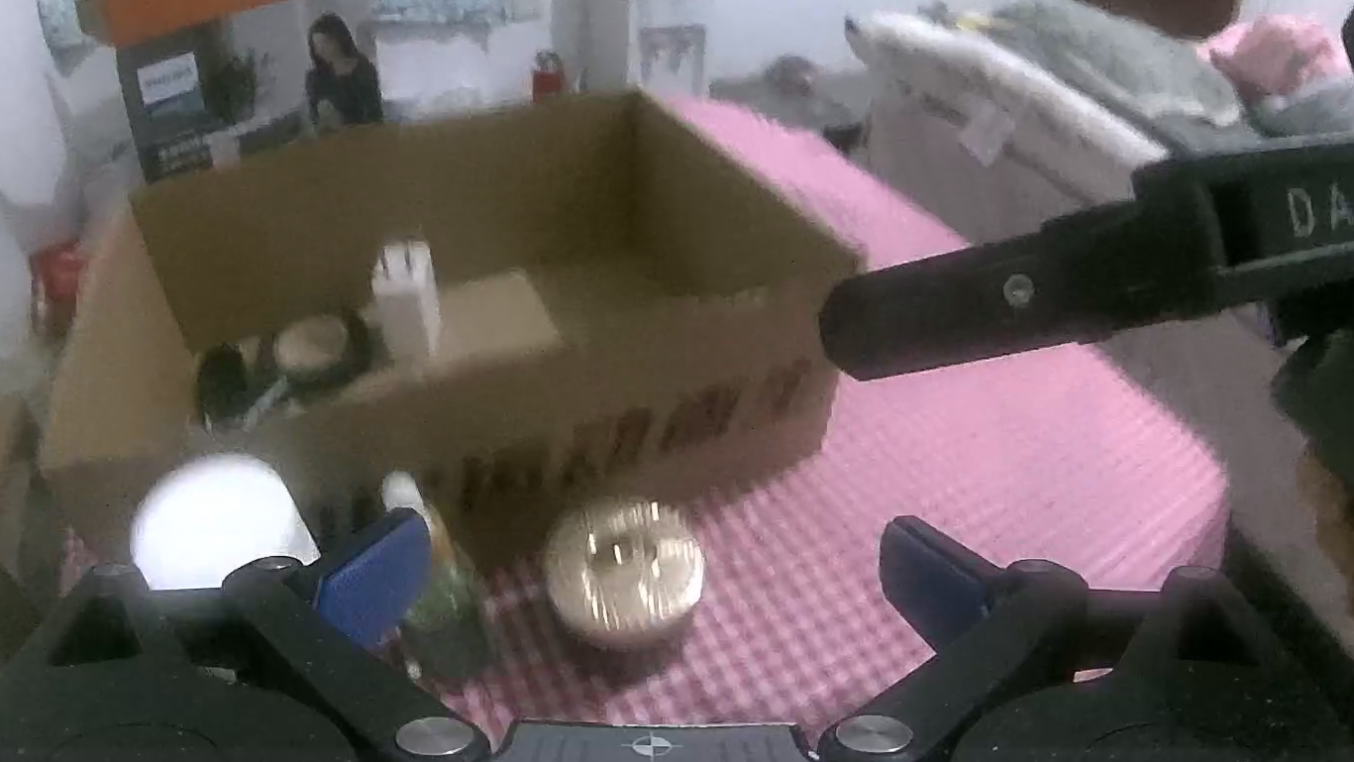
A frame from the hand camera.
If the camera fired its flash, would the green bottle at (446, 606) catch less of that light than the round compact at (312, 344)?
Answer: no
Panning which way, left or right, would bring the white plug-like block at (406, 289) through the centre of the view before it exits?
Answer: left
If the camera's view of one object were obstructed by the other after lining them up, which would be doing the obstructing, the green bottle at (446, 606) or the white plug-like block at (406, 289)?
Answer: the green bottle
